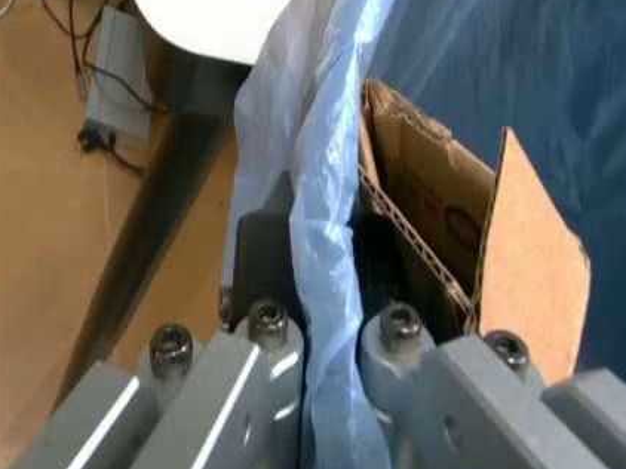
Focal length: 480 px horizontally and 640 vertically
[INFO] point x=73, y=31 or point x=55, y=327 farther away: Point x=73, y=31.
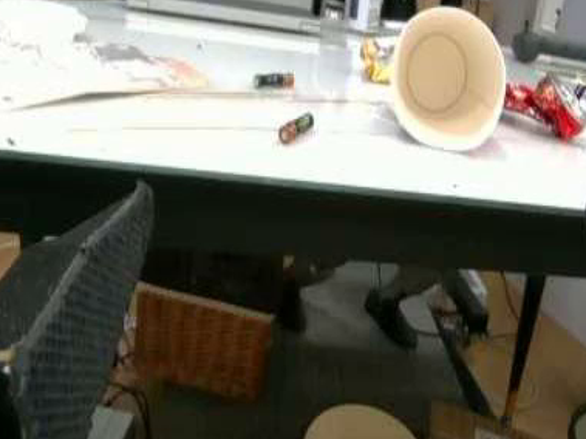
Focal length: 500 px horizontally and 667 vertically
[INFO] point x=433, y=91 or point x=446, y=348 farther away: Point x=446, y=348.
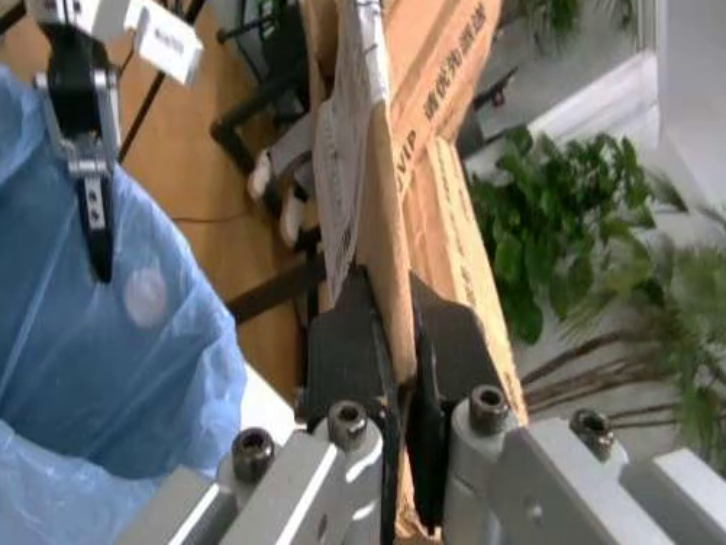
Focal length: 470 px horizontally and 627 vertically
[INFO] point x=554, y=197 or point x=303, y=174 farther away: Point x=554, y=197.
